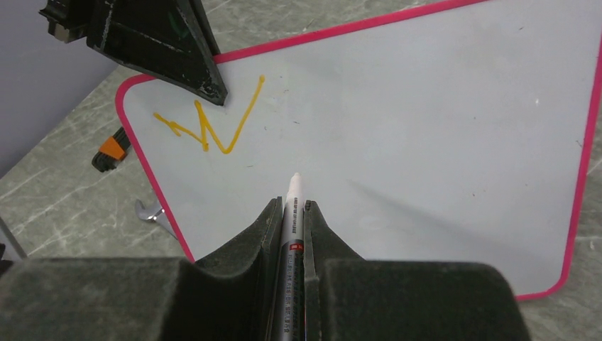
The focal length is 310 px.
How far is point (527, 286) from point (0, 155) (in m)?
0.818

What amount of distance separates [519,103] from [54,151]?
674 mm

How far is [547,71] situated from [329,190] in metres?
0.179

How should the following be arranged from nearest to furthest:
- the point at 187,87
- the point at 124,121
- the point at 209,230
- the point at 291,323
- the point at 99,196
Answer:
the point at 291,323
the point at 187,87
the point at 124,121
the point at 209,230
the point at 99,196

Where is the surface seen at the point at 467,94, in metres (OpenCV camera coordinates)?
(0.117, -0.054, 0.222)

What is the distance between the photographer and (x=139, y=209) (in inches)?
17.57

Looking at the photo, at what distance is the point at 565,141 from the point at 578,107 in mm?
26

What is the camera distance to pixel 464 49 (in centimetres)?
21.0

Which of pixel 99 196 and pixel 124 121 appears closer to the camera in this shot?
pixel 124 121

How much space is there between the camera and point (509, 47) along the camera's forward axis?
0.208 m

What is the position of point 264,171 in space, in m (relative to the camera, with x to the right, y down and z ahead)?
(-0.034, 0.002, 0.253)

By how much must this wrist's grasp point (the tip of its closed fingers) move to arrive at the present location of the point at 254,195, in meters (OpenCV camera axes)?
(-0.039, 0.003, 0.114)

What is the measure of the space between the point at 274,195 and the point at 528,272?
0.822 ft

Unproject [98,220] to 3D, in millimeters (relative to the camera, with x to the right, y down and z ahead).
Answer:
(-314, 78, 460)

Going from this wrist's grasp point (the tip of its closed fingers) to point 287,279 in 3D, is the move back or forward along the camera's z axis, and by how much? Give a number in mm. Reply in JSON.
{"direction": "back", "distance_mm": 50}

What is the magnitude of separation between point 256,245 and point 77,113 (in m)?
0.635

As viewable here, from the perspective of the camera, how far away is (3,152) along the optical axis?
1.798ft

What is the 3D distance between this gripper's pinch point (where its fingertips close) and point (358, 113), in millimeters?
110

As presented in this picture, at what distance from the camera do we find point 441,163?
0.803 feet

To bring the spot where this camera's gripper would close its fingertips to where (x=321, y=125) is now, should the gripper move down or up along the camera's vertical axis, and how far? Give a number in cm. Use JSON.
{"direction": "up", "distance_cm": 5.2}

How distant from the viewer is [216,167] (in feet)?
0.828

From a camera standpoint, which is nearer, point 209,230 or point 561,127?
point 561,127

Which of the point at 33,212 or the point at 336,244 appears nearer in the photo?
the point at 336,244

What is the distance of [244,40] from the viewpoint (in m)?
0.552

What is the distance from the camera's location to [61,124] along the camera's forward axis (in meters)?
0.558

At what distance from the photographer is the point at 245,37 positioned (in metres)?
0.554

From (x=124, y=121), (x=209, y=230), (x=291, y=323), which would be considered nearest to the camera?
(x=291, y=323)
